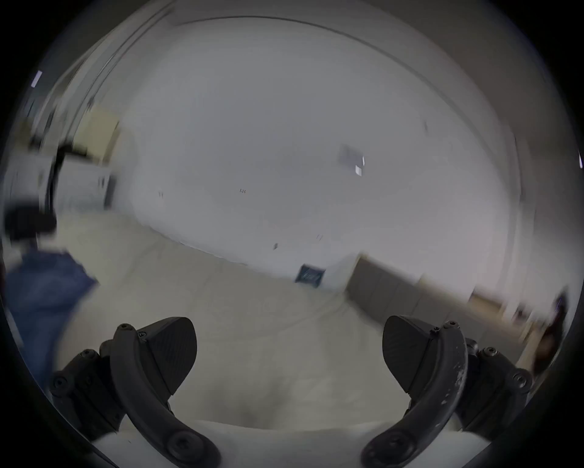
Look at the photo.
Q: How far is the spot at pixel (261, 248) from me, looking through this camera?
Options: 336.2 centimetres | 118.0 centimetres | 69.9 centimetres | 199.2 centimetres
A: 118.0 centimetres
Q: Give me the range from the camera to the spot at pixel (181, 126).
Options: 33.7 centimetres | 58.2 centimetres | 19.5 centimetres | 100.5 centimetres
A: 100.5 centimetres
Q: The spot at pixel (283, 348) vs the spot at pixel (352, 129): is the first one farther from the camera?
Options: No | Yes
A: No
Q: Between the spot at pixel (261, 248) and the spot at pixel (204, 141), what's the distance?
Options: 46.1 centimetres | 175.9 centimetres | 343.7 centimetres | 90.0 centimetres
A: 90.0 centimetres
